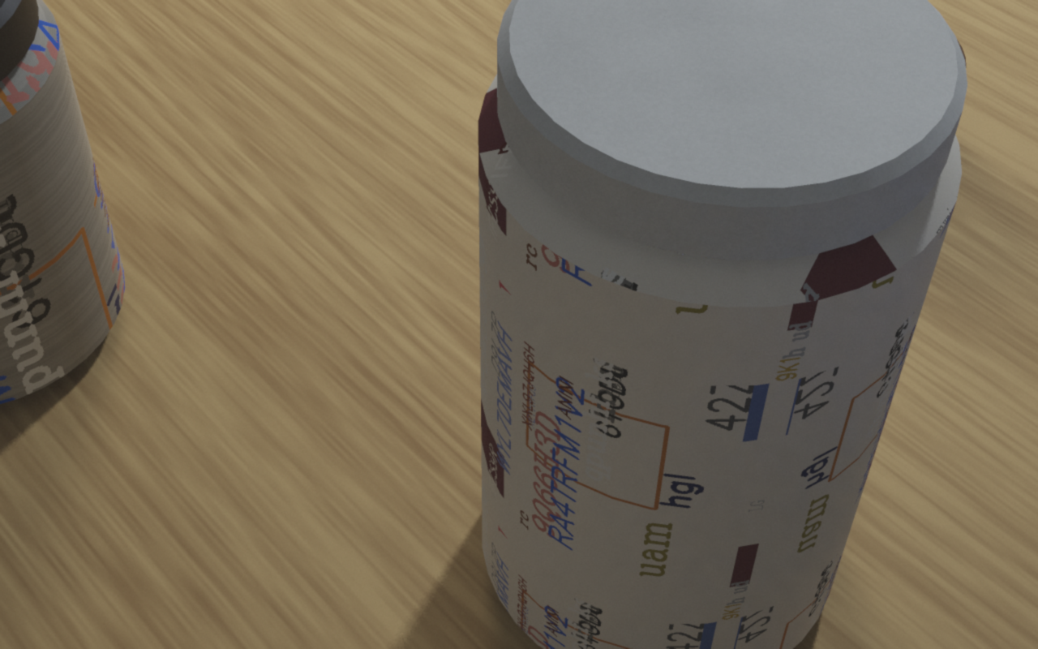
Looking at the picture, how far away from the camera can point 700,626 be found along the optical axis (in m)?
0.292

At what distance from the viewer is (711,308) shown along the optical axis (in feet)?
0.729

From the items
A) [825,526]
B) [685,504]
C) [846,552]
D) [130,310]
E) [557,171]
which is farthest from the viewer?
[130,310]

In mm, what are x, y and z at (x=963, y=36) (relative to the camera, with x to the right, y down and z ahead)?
(152, -98, 487)

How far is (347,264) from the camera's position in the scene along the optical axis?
1.341 feet

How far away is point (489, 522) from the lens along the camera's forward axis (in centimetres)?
31.5

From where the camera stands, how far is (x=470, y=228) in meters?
0.420

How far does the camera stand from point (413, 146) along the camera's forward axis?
1.458 feet

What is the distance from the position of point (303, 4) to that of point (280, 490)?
0.682 ft

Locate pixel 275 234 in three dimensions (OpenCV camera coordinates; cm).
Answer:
(-7.1, -2.6, 41.7)

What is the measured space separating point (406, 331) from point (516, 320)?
143 mm

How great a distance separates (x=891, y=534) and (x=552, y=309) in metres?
0.149

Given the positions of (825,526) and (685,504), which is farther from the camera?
(825,526)

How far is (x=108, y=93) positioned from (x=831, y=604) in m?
0.279

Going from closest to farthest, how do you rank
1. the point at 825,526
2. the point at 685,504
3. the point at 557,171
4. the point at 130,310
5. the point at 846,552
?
the point at 557,171
the point at 685,504
the point at 825,526
the point at 846,552
the point at 130,310

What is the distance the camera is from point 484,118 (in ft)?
0.821

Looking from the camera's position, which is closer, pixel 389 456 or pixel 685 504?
pixel 685 504

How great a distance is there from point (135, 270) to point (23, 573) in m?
0.101

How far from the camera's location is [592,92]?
0.739 feet

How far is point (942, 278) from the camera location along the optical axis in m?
0.408

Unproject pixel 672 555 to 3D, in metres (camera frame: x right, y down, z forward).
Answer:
(0.029, 0.044, 0.273)

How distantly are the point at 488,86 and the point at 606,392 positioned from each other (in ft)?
0.787
